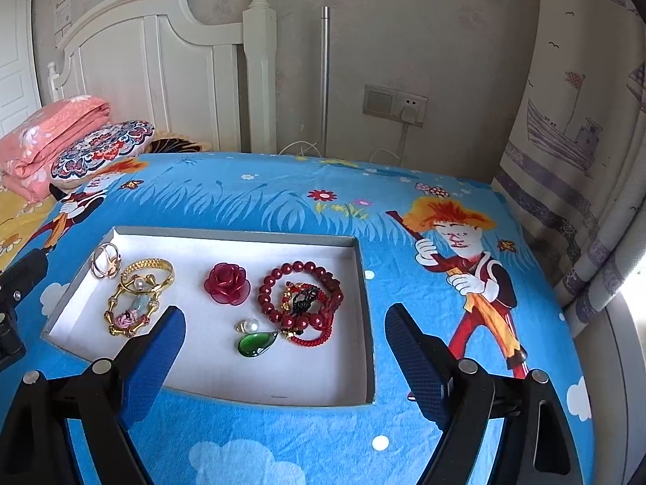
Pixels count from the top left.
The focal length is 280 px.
Could you tell me the width of the red rose at [227, 285]? (Unit: cm) Answer in a sentence.
=> To grasp the red rose at [227, 285], the gripper must open about 4.2 cm.
Which is the more faraway one, the red rose at [227, 285] or the shallow white tray at [333, 373]? Answer in a sentence.
=> Comparing the shallow white tray at [333, 373] and the red rose at [227, 285], the more distant object is the red rose.
what is distance of the green pendant at [252, 344] to the camera
(Unit: cm) Answer in a sentence.
=> From the lens, the green pendant at [252, 344] is about 21.7 cm away.
